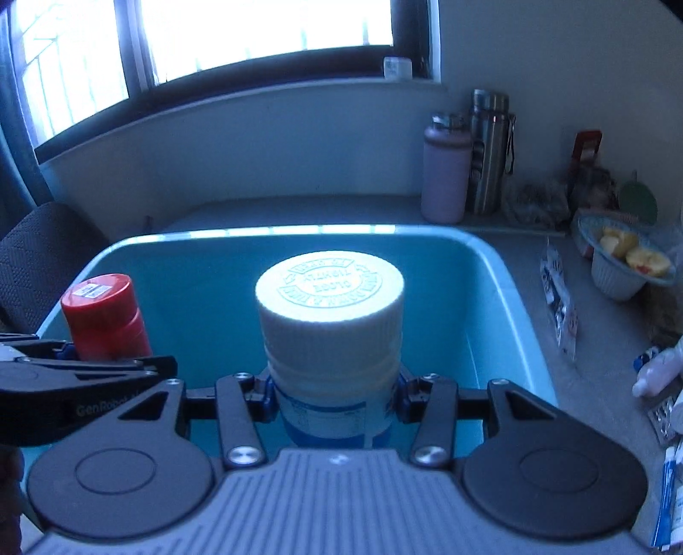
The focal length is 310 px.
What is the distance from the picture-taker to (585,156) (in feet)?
1.480

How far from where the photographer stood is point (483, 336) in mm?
170

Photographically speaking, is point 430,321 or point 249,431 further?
point 430,321

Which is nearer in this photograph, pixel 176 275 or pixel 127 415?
pixel 127 415

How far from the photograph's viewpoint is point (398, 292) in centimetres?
8.1

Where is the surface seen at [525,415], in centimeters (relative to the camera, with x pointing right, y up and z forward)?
(5.3, -3.6, 7.4)

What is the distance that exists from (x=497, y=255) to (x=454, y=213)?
1.214ft

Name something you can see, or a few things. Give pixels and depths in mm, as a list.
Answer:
- pink flask (445, 170): 469 mm
- white pill bottle (330, 324): 74 mm

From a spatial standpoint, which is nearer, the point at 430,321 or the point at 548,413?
the point at 548,413

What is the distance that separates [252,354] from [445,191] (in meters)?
0.400

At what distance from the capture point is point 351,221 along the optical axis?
562mm

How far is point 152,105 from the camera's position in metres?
0.638

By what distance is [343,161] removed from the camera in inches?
23.60

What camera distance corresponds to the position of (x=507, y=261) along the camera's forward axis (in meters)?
0.447

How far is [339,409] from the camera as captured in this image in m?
0.087

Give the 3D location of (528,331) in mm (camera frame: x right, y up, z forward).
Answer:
(92, -22, 132)

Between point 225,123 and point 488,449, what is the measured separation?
683mm

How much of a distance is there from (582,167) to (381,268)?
0.636 meters
